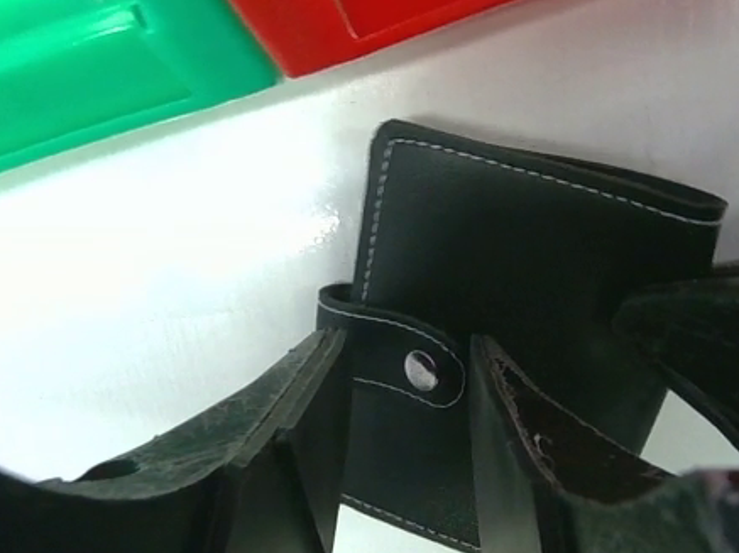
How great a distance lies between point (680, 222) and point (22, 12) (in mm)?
153

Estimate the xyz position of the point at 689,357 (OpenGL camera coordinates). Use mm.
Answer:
(59, -15, -120)

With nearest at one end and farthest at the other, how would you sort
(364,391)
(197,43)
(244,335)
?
(197,43) → (364,391) → (244,335)

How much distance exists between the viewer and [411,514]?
17.8 cm

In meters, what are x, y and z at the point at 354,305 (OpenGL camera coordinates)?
(-0.004, -0.006, -0.160)

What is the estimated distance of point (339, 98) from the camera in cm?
16.0

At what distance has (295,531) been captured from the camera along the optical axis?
0.095 metres

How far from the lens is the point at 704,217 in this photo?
130 millimetres

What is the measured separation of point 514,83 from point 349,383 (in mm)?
78

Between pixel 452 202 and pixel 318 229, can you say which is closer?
pixel 452 202

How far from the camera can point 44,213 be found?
182mm

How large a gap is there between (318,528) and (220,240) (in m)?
0.089

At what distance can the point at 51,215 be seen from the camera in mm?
182

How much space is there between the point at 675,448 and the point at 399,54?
0.423 feet

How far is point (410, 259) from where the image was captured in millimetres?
152

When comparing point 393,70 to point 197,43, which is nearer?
point 197,43

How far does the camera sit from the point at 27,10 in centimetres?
15.7

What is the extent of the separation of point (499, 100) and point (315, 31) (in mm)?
55

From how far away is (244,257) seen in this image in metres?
0.179

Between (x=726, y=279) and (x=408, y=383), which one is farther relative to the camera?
(x=408, y=383)

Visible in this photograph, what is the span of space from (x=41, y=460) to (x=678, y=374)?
0.190 m

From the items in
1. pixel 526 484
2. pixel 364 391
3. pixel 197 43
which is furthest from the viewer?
pixel 364 391

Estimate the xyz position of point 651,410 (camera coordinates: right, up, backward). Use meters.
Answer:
(0.067, -0.032, -0.154)
